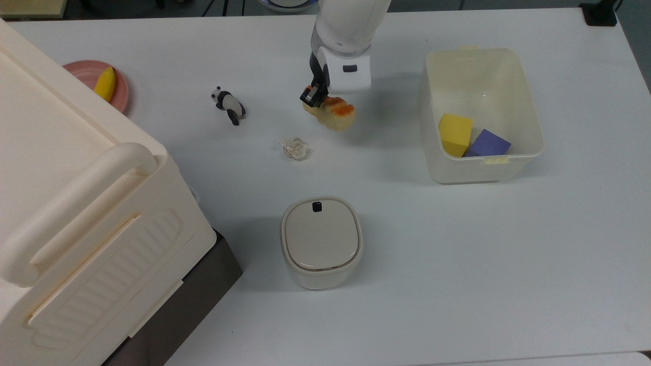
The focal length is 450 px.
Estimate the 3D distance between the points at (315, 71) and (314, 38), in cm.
6.9
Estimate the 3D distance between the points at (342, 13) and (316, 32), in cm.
8.7
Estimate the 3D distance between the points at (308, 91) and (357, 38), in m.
0.17
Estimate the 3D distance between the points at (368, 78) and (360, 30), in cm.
8.4
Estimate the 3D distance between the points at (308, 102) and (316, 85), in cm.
3.0
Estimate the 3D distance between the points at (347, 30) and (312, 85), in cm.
17.6
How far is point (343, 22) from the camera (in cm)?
59.0
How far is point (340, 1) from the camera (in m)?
0.57
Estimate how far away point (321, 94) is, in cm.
81.2
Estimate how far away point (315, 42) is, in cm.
67.0
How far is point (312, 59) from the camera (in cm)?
72.0
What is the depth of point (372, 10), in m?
0.57
